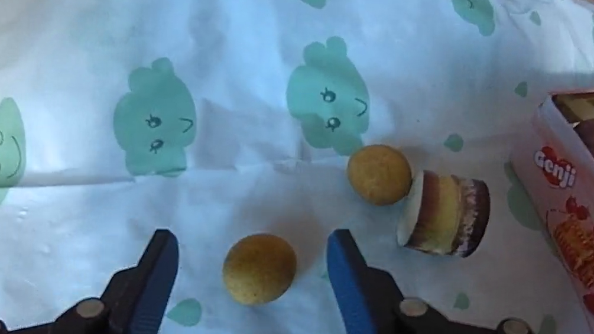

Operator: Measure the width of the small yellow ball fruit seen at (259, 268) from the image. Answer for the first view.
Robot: My estimate is 2.7 centimeters.
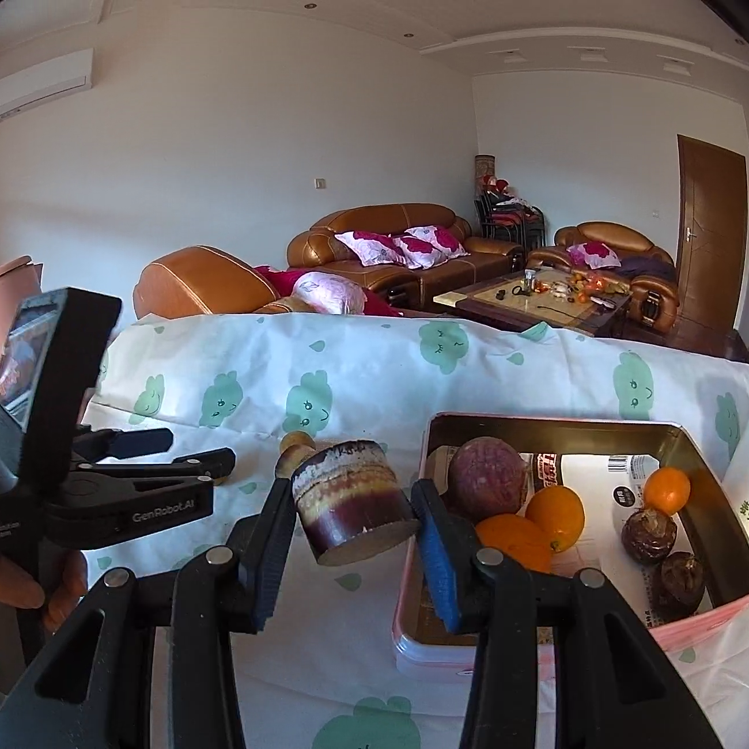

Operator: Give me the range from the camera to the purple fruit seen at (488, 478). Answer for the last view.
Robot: It's about 17.0 centimeters away.
